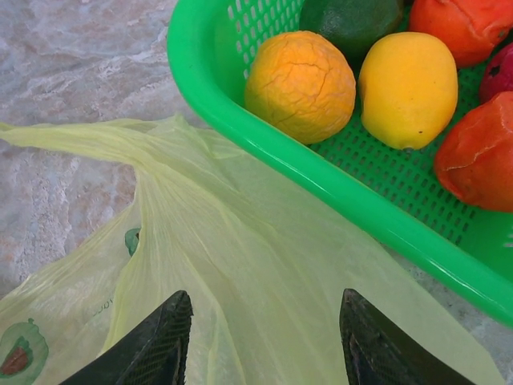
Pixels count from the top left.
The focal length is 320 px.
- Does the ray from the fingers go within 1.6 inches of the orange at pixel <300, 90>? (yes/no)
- no
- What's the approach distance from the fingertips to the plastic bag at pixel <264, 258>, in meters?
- 0.100 meters
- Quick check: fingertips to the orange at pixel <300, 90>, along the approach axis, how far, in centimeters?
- 11.8 centimeters
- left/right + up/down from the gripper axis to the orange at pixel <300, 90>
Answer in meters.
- right 0.020 meters and up 0.047 meters
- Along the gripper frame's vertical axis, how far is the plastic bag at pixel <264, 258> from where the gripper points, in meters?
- down 0.059 meters
